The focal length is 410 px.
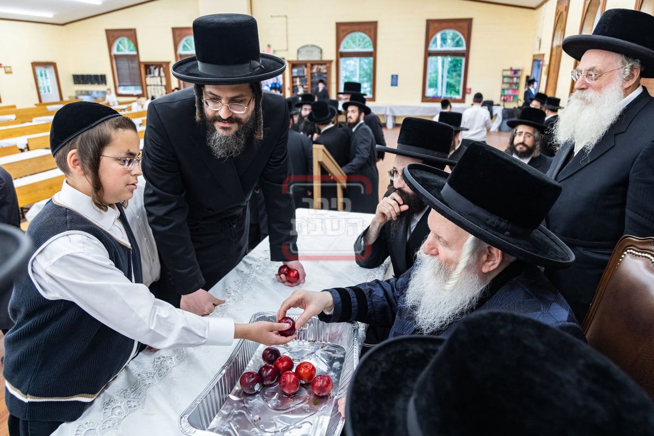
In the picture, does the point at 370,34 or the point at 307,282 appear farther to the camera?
the point at 370,34

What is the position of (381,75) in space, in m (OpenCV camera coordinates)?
(2.13, -5.60, 16.14)

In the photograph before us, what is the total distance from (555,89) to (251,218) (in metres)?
9.79

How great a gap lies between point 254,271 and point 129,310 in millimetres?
968

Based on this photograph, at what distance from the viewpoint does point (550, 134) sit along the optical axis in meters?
4.57

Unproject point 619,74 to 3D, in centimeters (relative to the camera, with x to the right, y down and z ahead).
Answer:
(154, -76, 217)

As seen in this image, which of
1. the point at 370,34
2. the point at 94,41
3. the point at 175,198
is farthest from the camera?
the point at 94,41

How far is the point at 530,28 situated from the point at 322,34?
7516 millimetres

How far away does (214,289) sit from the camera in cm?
201

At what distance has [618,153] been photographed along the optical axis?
2.04m

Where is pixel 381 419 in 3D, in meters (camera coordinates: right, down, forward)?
(0.09, 0.33, 0.68)

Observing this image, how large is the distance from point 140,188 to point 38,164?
4206mm

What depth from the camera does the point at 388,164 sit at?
9.34 m

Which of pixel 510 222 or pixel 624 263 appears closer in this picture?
pixel 510 222

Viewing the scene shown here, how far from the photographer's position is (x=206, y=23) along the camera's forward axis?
1.68 metres

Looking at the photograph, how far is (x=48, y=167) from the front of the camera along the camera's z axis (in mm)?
5309

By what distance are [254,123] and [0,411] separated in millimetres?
2347

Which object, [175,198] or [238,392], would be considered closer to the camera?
[238,392]

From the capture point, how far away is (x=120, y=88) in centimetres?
1861

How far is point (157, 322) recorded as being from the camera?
1.30 meters

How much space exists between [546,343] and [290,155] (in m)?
3.97

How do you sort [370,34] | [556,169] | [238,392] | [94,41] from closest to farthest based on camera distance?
[238,392] < [556,169] < [370,34] < [94,41]

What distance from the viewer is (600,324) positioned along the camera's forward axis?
142 cm
